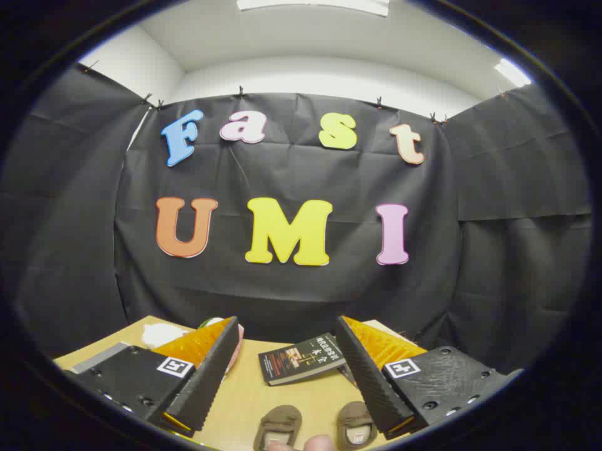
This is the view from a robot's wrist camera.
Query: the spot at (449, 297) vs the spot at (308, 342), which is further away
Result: spot at (449, 297)
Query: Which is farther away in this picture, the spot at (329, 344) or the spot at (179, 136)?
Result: spot at (179, 136)
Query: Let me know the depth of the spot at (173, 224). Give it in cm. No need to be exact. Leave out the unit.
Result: 82
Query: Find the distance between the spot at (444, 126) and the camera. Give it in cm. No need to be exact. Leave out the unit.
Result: 90
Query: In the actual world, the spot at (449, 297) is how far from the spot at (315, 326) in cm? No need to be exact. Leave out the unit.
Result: 74
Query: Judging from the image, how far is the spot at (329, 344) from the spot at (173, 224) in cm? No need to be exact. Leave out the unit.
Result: 87
